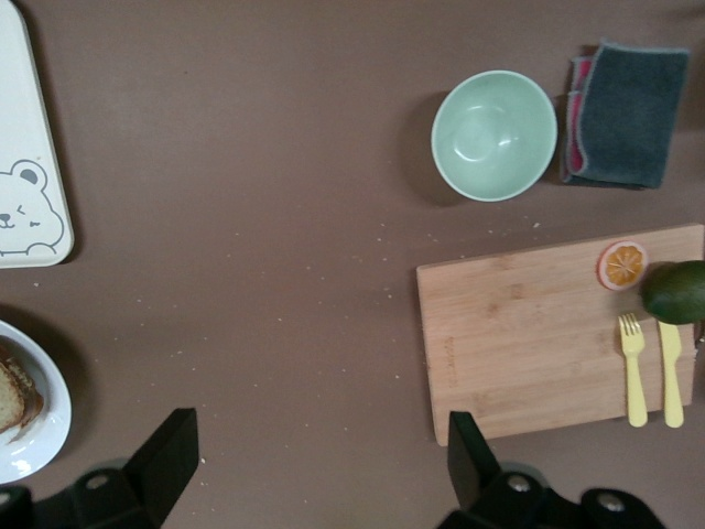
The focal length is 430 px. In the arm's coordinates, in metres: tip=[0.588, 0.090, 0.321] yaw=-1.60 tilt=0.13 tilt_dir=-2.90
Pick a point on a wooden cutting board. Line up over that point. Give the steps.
Wooden cutting board: pixel (522, 333)
Spot straight below the gripper: (332, 251)
Gap right in the picture ~ 0.221 m
Gap up in the picture ~ -0.101 m
Picture right, in the arm's axes = (cos(yaw), sin(yaw)) = (cos(-1.60), sin(-1.60)) = (-0.029, -1.000)
Picture up, in the arm's axes = (-sin(yaw), cos(yaw)) = (1.000, -0.029)
Move = gap right * picture right + gap up * picture up = 0.221 * (-0.029, -1.000) + (-0.101) * (1.000, -0.029) = (-0.107, -0.218) m
Goal = tip + move = (0.588, 0.090) + (-0.107, -0.218) = (0.481, -0.128) m
Distance to move = sqrt((-0.107)**2 + (-0.218)**2) = 0.243 m
Lined up before moving (within 0.02 m)? 0.243 >= 0.02, so no
